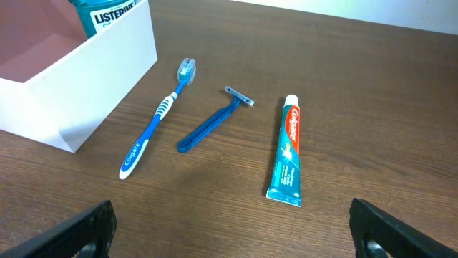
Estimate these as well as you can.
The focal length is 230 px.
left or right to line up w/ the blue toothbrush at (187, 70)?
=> left
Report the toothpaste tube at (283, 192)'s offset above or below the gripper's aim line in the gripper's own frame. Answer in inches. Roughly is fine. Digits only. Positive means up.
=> -3
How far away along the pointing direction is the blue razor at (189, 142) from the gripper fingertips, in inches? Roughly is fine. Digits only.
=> 6
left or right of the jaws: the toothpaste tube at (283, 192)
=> right
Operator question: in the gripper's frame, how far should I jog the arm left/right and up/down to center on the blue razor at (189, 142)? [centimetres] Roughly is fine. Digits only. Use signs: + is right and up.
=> (-4, -5)
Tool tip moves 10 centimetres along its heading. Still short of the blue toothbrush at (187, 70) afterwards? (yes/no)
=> Yes.
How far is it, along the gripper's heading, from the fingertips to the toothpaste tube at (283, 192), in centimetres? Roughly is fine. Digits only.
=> 11
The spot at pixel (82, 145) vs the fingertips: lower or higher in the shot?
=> Higher.
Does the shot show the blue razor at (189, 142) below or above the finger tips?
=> Above.
